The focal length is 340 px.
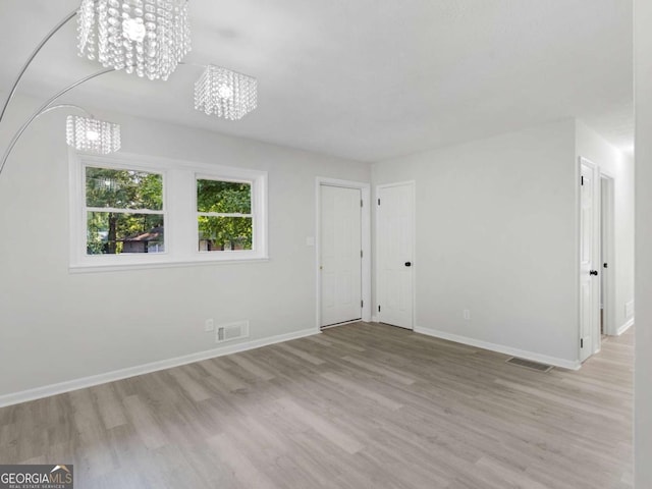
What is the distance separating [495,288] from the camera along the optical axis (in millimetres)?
3996

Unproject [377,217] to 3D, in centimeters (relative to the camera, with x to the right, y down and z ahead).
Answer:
(81, -42, 540)

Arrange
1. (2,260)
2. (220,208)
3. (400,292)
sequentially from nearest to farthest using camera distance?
(2,260)
(220,208)
(400,292)

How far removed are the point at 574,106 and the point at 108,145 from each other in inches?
154

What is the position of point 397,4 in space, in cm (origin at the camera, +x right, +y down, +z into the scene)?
(37, -123, 176)

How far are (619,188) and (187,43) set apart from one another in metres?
5.63

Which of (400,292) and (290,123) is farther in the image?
(400,292)

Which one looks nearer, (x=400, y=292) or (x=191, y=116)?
(x=191, y=116)

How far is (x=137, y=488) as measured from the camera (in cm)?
183

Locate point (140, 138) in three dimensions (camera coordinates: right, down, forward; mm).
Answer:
(-1817, -1041, 3363)

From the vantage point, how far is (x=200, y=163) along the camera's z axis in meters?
3.75

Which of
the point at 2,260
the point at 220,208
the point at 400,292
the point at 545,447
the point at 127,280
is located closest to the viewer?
the point at 545,447

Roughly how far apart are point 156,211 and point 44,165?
961mm

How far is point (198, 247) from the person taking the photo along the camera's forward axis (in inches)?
151

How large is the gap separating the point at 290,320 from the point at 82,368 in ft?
7.36

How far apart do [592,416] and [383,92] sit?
293 centimetres

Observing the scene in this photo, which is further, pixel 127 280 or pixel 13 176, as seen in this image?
pixel 127 280

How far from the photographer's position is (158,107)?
3104mm

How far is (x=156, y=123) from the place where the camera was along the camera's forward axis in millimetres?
3463

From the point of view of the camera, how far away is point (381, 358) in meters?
3.79

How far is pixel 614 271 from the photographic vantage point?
453 cm

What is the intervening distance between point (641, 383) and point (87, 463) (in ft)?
8.80

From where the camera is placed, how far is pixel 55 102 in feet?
9.56
